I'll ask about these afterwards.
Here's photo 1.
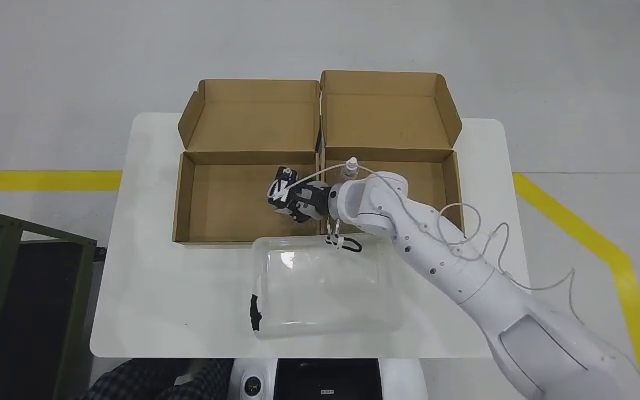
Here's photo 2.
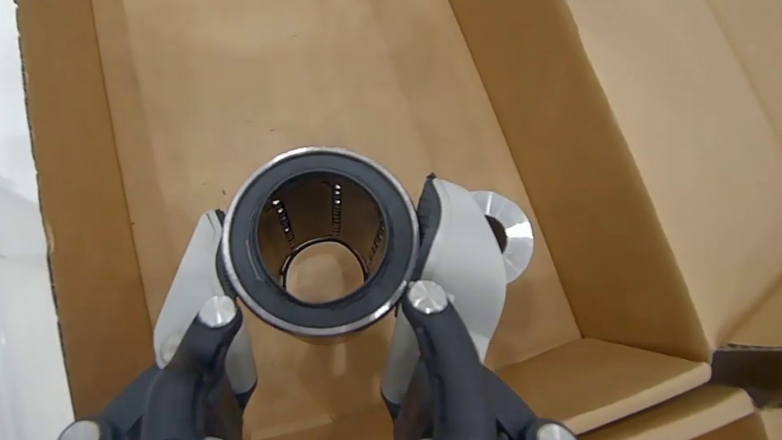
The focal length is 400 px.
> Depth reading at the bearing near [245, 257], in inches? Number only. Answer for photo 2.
4.1
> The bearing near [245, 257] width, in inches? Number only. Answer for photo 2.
2.0
